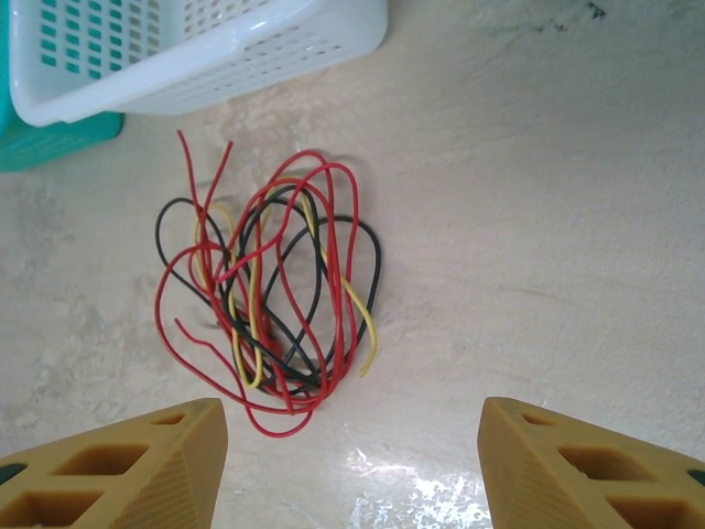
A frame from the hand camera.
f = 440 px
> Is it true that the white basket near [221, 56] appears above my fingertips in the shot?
Yes.
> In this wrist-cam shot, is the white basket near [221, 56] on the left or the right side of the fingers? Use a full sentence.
To grasp the white basket near [221, 56], the jaws have to slide left.
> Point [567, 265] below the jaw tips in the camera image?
No.
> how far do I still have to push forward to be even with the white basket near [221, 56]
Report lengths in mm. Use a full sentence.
For the fingertips to be even with the white basket near [221, 56], the arm must advance 144 mm.
